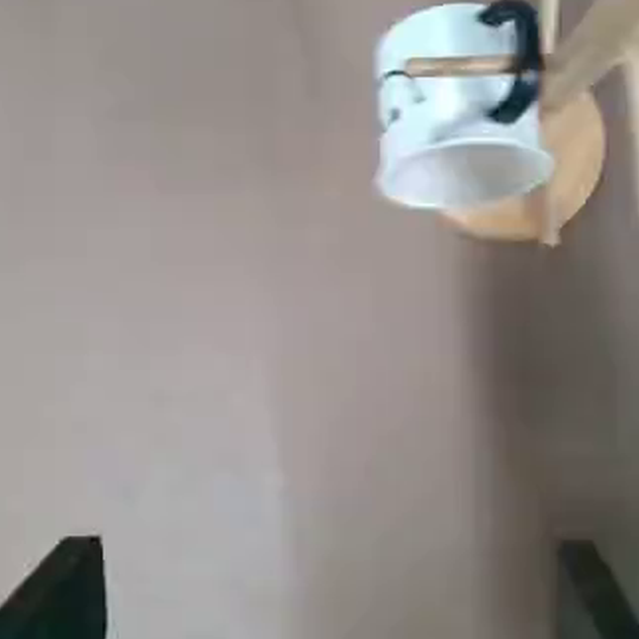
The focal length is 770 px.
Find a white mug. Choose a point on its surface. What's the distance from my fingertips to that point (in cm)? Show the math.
Where the fingertips would meet: pixel (334, 550), depth ≈ 15.6 cm
White mug: pixel (461, 147), depth ≈ 39.9 cm
Ahead = object depth - fingertip depth = 39.9 - 15.6 = 24.3 cm
Right of the fingertips ≈ 5.3 cm
Down from the fingertips ≈ -13.1 cm
Distance = sqrt(ahead^2 + right^2 + down^2) = sqrt(24.3^2 + 5.3^2 + (-13.1)^2) = 28.1 cm
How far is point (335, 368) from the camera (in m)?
0.607
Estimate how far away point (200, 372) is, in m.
0.607
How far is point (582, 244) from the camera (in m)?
0.606
